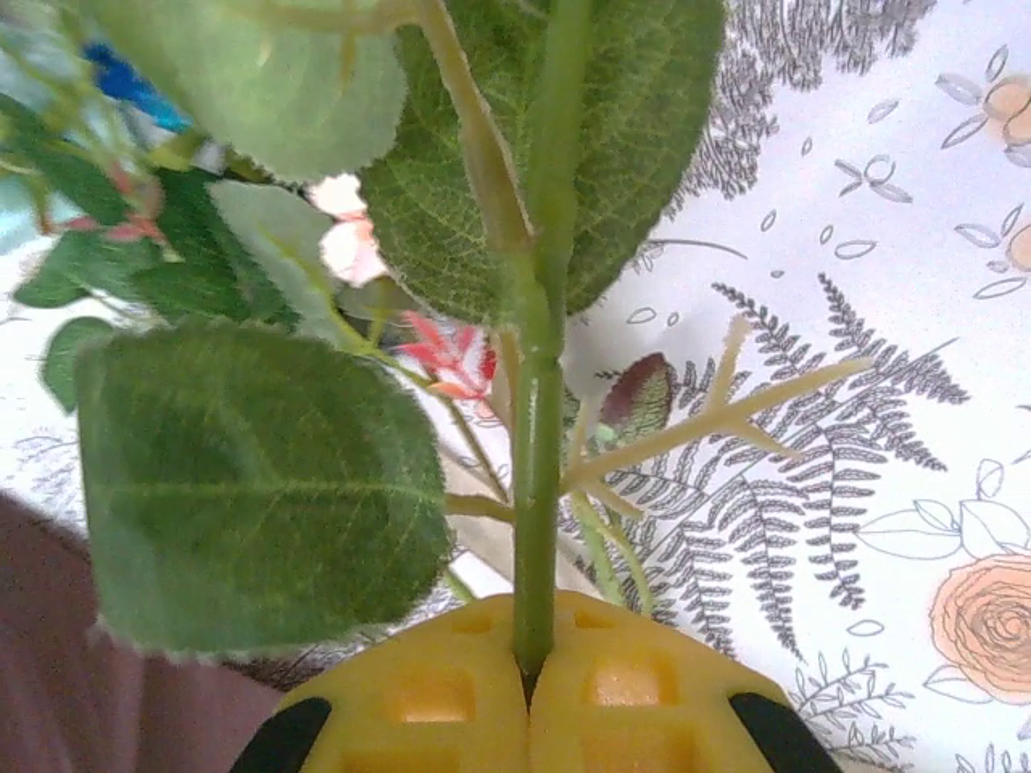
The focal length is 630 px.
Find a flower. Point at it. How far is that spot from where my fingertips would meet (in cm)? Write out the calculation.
Where the fingertips would meet: pixel (528, 625), depth ~ 9.3 cm
Flower: pixel (983, 604), depth ~ 16.8 cm
Ahead = object depth - fingertip depth = 16.8 - 9.3 = 7.5 cm
Right of the fingertips ~ 12.4 cm
Down from the fingertips ~ 2.3 cm
Straight-line distance = sqrt(ahead**2 + right**2 + down**2) = sqrt(7.5**2 + 12.4**2 + 2.3**2) = 14.7 cm
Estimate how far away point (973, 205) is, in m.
0.16
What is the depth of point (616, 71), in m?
0.08
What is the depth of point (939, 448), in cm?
16.8
